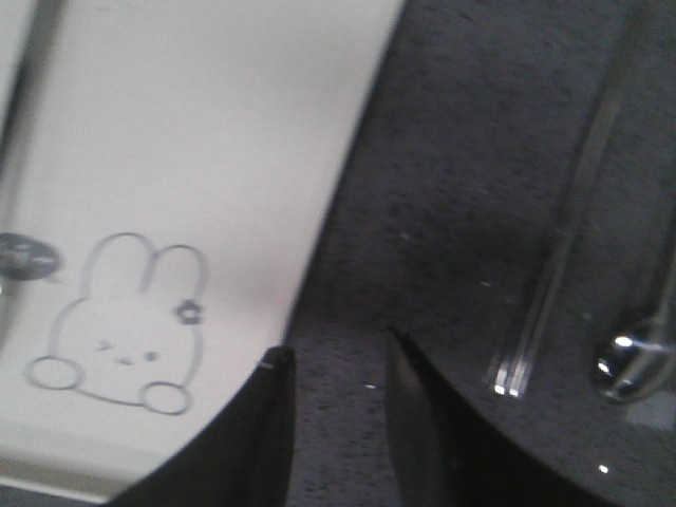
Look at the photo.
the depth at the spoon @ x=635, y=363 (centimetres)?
The estimated depth of the spoon @ x=635, y=363 from the camera is 25.2 cm.
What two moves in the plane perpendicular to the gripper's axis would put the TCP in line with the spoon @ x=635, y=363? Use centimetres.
In the gripper's frame, pointing the fingers straight at the spoon @ x=635, y=363 calls for a shift of 14.0 cm right and 7.3 cm down.
